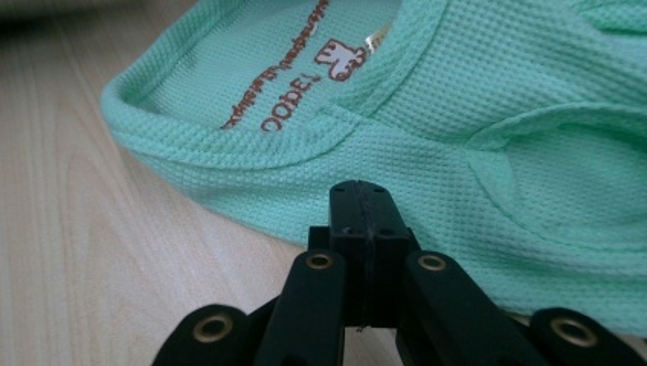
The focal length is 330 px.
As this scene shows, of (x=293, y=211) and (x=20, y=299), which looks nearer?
(x=293, y=211)

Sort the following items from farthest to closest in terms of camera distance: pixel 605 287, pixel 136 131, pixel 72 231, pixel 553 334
pixel 72 231 → pixel 136 131 → pixel 605 287 → pixel 553 334

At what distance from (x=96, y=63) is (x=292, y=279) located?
192 millimetres

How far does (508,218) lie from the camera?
0.291 ft

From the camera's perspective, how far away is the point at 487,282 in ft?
0.28

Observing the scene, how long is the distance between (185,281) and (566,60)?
137 millimetres

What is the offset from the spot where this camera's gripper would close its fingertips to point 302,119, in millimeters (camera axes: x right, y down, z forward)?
(-17, -32, 21)

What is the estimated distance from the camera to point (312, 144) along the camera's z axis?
10.8 cm

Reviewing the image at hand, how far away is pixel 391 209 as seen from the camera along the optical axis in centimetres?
8.1

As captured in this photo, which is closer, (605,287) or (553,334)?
(553,334)

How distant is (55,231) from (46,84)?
3.85 inches

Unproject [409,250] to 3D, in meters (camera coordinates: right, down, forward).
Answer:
(0.019, 0.015, 0.072)

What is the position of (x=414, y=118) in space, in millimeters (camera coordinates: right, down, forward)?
(28, -20, 103)

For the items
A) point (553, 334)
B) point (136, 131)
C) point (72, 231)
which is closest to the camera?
point (553, 334)

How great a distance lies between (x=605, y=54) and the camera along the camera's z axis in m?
0.08

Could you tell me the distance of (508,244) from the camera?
8.6cm

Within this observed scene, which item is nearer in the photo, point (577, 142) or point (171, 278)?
point (577, 142)

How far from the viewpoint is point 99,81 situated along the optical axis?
177 millimetres

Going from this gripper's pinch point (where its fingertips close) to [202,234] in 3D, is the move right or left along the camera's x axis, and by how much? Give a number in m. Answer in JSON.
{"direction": "left", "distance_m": 0.055}

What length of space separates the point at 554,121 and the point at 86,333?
0.17 m

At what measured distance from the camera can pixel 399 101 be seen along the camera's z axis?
0.391ft

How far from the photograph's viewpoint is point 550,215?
0.09 m

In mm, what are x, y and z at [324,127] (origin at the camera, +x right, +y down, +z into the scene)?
(0, -18, 111)

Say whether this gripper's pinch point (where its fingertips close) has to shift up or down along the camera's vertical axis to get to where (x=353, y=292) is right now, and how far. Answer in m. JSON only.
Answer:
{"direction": "down", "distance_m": 0.018}

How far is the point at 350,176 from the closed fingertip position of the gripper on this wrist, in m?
0.01

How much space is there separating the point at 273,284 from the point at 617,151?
111 mm
